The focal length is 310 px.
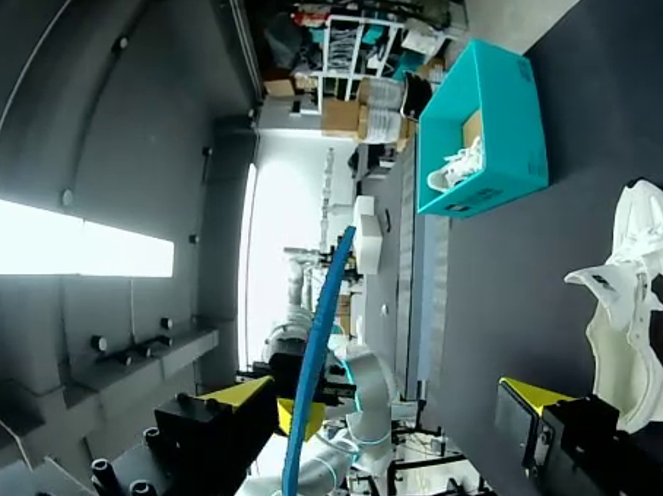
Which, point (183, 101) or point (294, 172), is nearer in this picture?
point (183, 101)

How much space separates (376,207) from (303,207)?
8.486ft

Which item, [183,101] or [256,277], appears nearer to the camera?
[183,101]

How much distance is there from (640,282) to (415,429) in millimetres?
2146

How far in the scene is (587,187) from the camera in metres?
0.335

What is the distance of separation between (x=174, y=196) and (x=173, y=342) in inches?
78.44

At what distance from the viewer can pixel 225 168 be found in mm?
4944

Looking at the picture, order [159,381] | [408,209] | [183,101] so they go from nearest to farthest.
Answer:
[408,209] < [159,381] < [183,101]

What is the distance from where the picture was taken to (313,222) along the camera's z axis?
4791 millimetres

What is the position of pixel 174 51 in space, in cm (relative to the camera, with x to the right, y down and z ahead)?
(-216.4, -253.4, 300.7)

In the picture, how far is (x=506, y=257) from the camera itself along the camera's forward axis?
22.52 inches

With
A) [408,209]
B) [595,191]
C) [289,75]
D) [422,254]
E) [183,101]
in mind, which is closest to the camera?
[595,191]

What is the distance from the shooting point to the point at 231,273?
4.818 meters

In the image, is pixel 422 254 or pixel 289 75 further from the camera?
pixel 289 75

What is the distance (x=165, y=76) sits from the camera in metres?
3.079

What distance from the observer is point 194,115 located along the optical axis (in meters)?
4.153

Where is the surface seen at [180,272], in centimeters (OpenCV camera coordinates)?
(-232.1, 31.7, 427.0)

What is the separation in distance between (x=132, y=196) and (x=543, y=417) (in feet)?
12.601

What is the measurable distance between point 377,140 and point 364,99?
434 mm

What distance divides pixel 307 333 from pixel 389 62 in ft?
12.984

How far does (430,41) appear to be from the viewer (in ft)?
8.920

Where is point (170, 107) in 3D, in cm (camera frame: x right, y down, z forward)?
(-223.3, -187.9, 340.0)

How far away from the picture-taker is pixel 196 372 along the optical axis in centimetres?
456.8
